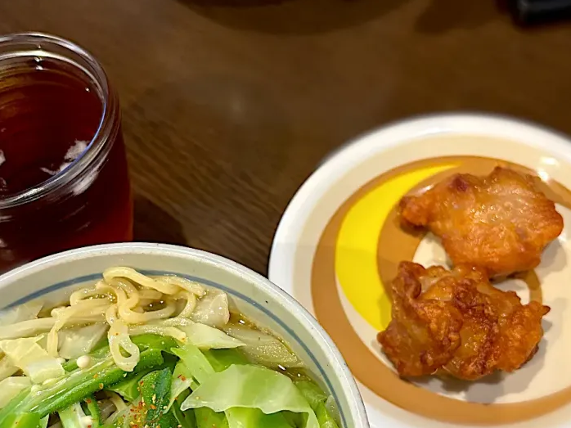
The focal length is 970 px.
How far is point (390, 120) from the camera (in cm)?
49.7
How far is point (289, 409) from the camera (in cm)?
31.4
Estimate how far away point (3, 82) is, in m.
0.42
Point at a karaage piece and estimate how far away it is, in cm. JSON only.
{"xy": [456, 323], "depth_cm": 40.3}
